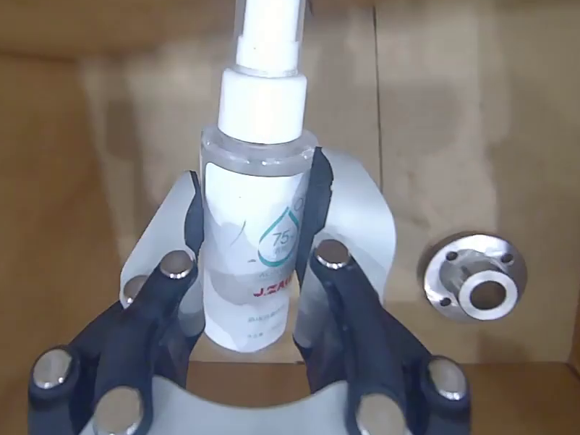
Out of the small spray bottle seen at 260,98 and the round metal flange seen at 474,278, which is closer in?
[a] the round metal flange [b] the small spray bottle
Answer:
[b]
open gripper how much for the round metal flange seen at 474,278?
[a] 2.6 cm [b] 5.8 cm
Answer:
[b]
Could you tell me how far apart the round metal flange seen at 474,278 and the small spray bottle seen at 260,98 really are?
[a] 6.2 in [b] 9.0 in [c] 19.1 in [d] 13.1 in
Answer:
[a]
